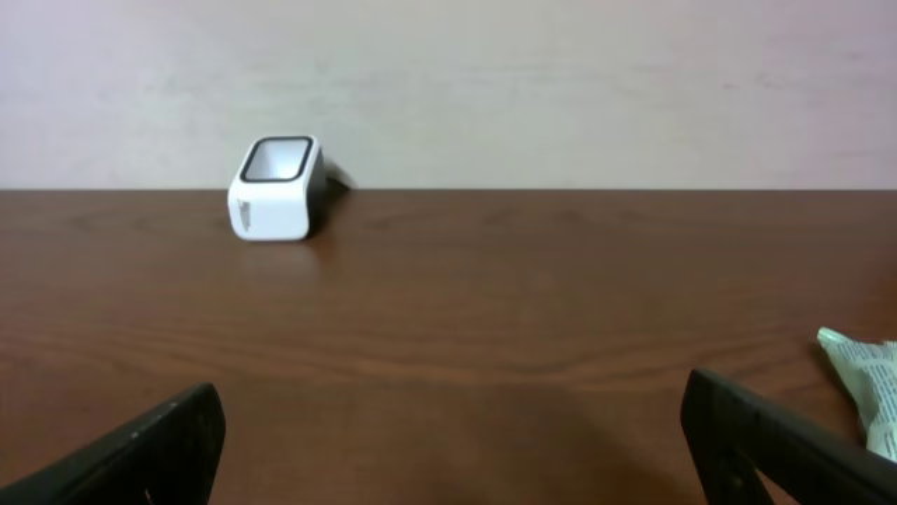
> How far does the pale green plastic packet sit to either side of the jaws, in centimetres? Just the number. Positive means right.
26.8
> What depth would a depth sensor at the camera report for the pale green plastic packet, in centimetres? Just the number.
28.9
